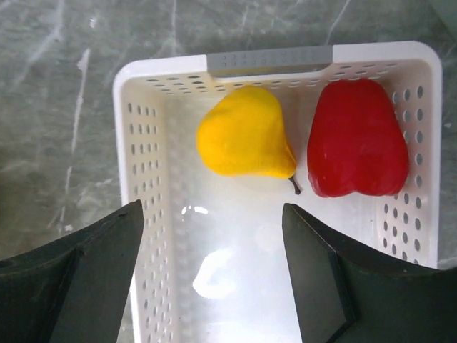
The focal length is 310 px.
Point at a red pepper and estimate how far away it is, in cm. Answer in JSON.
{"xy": [356, 146], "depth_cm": 21.2}
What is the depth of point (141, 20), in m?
0.283
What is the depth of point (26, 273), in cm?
6.5
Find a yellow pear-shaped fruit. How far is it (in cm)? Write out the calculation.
Location: (243, 146)
Opposite edges: (244, 175), (251, 86)
Size in the image = √((251 - 244)² + (175 - 86)²) = 89 px
Actual size ≈ 6.7 cm
Distance from the camera = focal length · actual size / size in the image = 310 · 6.7 / 89 = 23.3 cm
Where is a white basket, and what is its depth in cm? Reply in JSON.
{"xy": [211, 292], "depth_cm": 30.4}
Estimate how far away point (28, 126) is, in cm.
30.5
